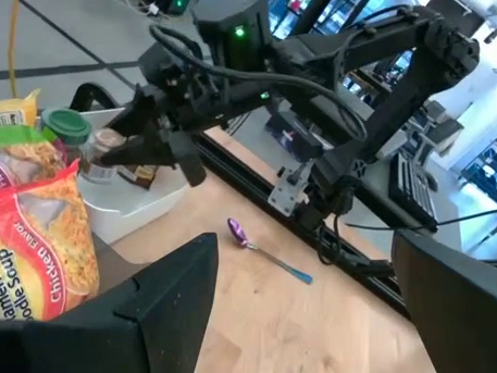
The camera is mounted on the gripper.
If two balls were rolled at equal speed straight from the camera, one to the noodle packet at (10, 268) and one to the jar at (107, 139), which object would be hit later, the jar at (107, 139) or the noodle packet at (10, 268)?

the jar

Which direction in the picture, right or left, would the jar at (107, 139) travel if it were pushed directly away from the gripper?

left

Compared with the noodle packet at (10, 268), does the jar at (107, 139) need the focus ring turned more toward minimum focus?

no

